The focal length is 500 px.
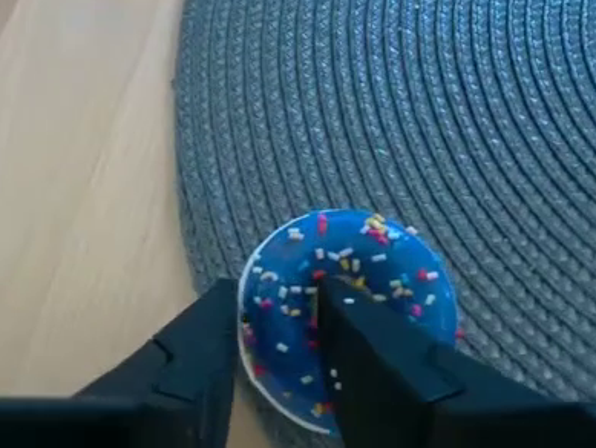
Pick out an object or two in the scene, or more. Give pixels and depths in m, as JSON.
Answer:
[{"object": "blue sprinkled donut", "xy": [403, 276], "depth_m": 0.114}]

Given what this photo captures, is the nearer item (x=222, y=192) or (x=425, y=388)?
(x=425, y=388)

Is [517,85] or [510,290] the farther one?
[517,85]

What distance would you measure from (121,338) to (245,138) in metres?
0.066

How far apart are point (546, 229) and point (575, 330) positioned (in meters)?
0.027

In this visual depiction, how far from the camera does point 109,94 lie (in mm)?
148

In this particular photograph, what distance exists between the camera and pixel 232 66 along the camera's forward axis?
154 mm

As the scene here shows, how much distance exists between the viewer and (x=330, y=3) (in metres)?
0.166

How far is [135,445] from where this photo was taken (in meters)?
0.034

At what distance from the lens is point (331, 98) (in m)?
0.152

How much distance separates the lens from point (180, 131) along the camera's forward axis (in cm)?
14.5

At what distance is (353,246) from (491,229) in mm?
49

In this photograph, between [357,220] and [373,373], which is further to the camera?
[357,220]

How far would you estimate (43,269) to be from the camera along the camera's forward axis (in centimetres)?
12.7

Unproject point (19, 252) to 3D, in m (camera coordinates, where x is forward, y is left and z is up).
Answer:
(0.128, 0.077, -0.008)

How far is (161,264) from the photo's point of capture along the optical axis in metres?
0.131

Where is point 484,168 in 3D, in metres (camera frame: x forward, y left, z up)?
(0.148, -0.052, 0.016)

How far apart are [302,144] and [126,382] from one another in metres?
0.098
